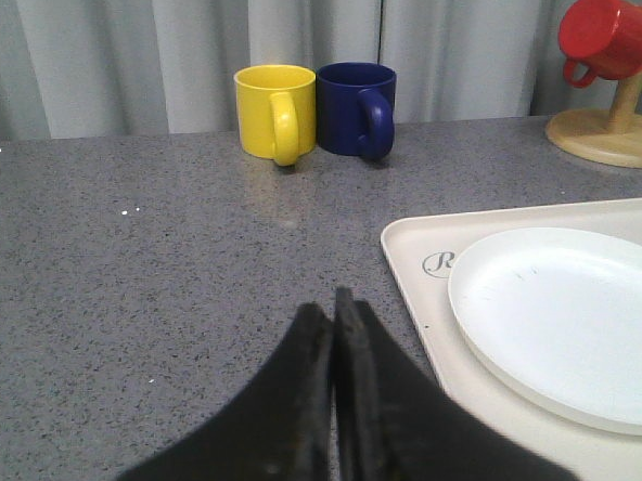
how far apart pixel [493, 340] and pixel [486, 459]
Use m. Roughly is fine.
approximately 0.30m
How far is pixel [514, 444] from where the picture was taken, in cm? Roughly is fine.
approximately 7cm
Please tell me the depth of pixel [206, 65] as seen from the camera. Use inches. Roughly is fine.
approximately 24in
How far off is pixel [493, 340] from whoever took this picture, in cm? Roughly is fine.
approximately 35cm
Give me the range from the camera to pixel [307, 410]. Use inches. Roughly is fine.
approximately 3in
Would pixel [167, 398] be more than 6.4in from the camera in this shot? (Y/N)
Y
